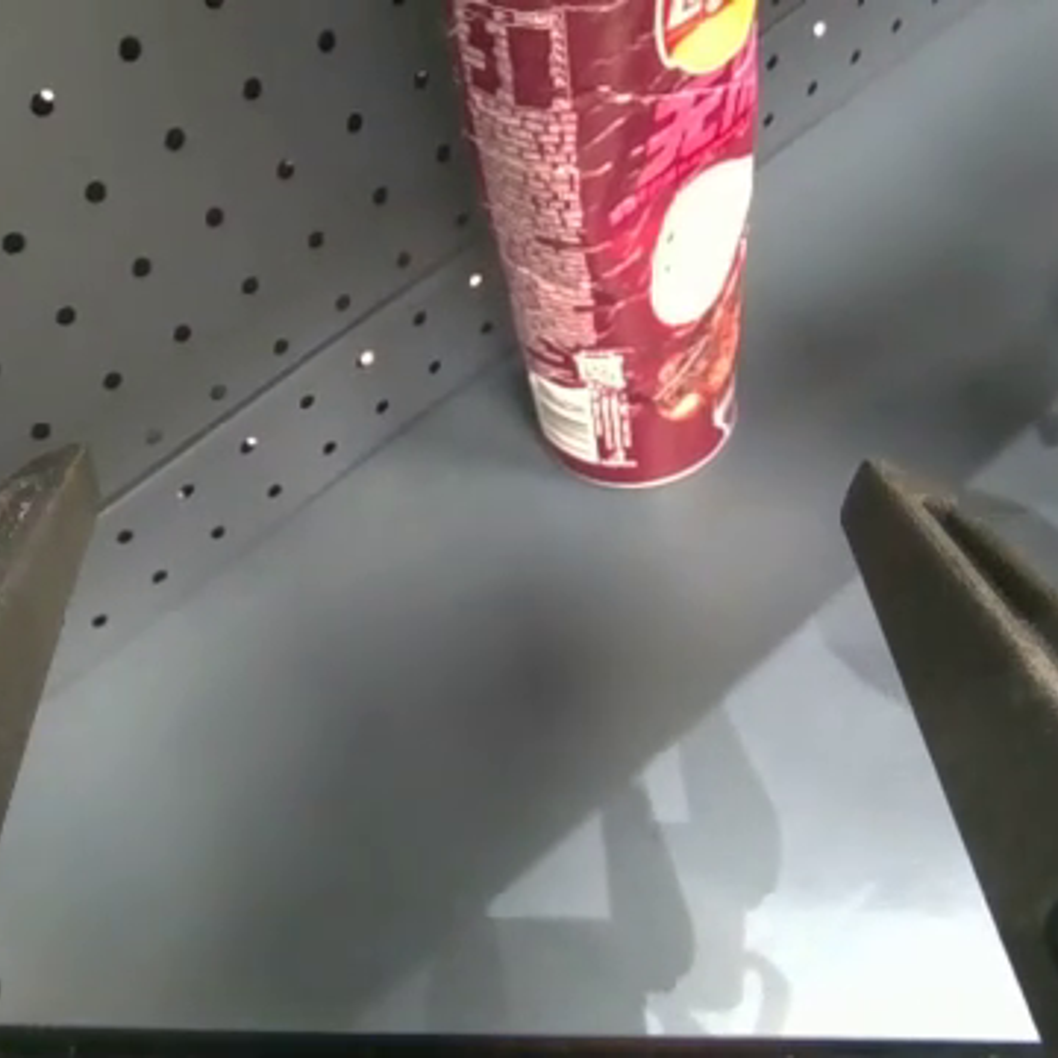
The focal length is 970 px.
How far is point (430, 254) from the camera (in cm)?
32.0
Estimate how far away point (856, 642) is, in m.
0.28
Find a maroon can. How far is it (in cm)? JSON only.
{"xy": [606, 83], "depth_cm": 21.0}
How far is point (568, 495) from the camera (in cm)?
32.8
